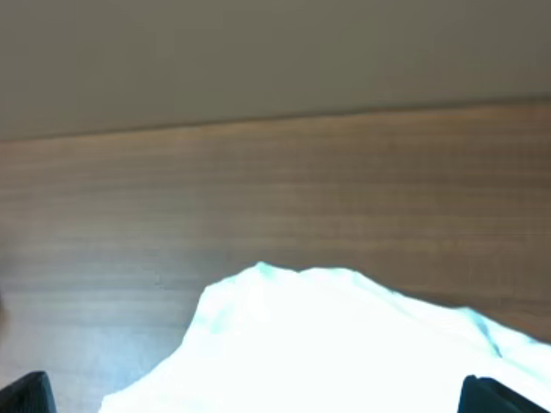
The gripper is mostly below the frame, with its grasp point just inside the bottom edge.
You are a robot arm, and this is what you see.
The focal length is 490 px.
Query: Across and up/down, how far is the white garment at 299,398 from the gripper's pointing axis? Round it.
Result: 3 centimetres right; 26 centimetres down.
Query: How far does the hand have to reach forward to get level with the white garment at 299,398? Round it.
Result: 26 centimetres.
